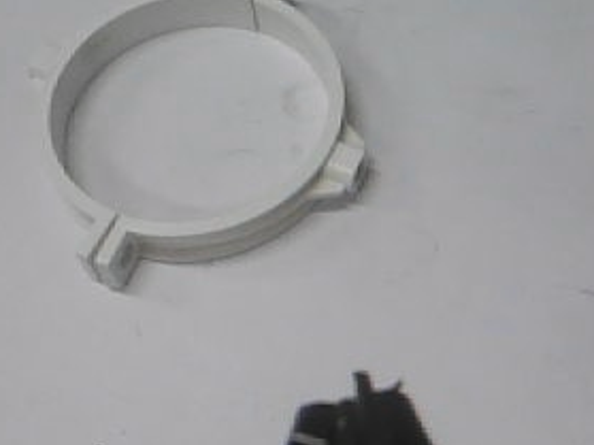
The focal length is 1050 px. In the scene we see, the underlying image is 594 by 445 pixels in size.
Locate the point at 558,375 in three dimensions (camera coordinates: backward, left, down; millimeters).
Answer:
(-363, -91, 53)

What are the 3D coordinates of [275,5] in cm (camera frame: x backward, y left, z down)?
(-43.1, 0.9, -9.0)

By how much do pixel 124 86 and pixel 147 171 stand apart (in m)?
0.045

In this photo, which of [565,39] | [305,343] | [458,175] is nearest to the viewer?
[305,343]

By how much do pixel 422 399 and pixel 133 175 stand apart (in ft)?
0.480

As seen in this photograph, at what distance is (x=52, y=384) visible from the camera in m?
0.379

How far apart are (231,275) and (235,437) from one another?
6.2 cm

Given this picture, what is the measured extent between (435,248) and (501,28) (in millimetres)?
110

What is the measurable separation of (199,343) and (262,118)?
0.101m

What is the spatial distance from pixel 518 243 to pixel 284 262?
88 mm

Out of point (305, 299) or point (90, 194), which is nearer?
point (305, 299)

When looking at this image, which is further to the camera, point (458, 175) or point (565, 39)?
point (565, 39)

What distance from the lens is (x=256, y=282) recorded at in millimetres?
392

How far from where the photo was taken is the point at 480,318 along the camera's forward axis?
1.236 feet

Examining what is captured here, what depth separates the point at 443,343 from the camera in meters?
0.373

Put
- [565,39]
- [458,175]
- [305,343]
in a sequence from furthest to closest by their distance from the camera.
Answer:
[565,39]
[458,175]
[305,343]

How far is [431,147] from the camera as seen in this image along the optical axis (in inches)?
16.34

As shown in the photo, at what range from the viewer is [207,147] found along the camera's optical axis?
16.70 inches

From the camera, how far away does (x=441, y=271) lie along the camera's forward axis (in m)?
0.387

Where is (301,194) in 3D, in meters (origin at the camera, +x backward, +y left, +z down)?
(-0.392, -0.002, -0.010)

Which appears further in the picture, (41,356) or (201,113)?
(201,113)

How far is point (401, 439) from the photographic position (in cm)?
10.1

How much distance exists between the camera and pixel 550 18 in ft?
1.448
